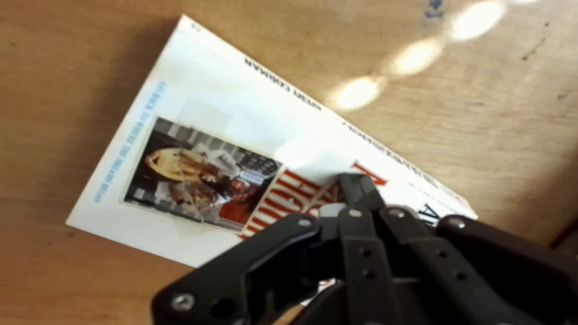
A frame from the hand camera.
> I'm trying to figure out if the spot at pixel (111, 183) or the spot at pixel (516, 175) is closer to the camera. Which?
The spot at pixel (111, 183).
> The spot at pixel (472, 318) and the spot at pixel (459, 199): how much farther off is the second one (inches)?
5.0 inches.
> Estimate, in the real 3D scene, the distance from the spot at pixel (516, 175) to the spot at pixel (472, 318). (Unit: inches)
6.4 inches.
